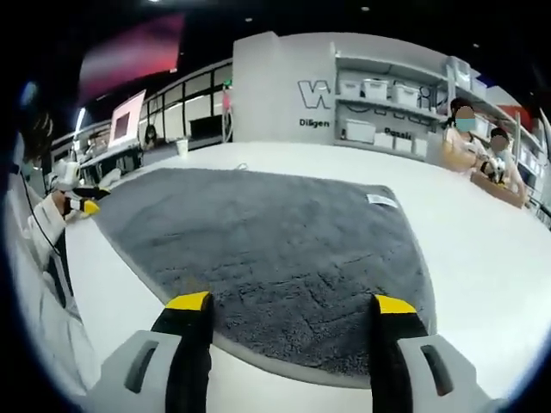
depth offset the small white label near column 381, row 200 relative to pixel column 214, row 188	-2 inches
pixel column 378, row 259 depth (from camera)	6 inches
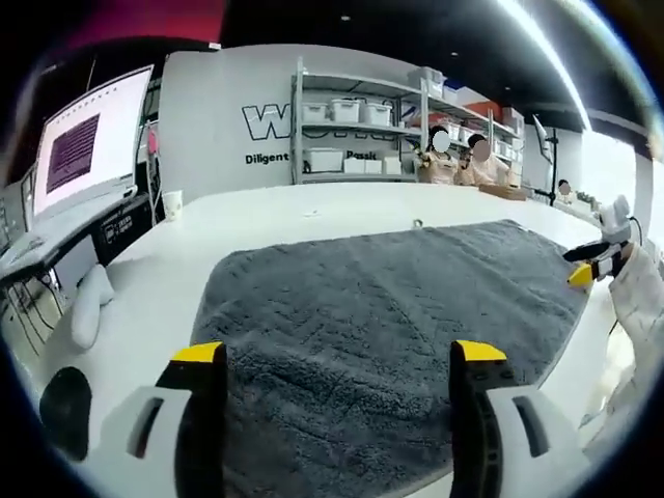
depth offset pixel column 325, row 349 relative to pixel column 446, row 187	-39 inches
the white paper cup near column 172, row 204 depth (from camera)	20 inches
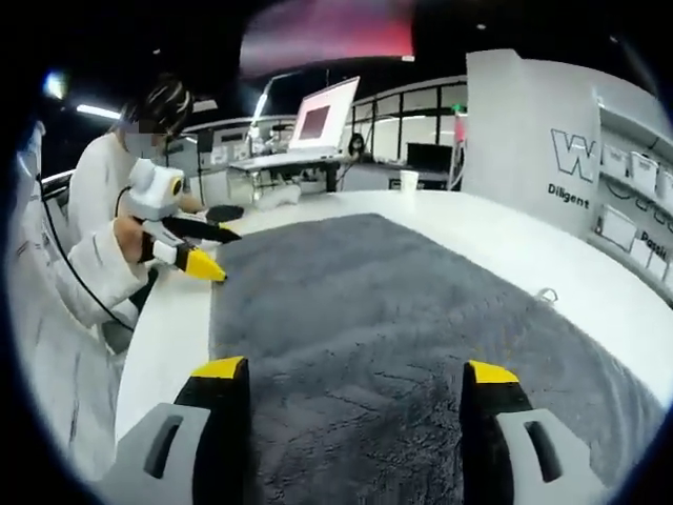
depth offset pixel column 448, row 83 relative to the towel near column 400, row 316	93 inches
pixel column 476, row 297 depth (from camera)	8 inches
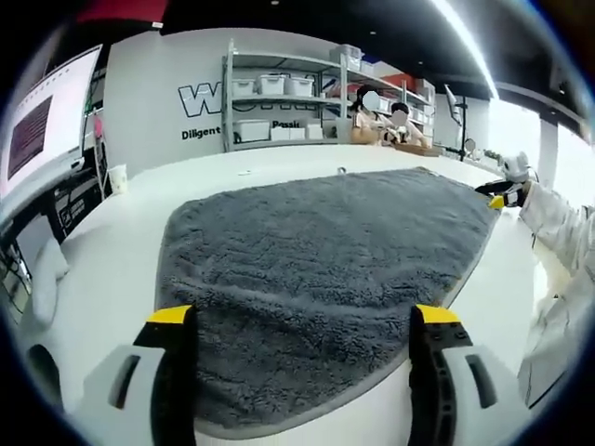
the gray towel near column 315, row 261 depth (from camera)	6 inches
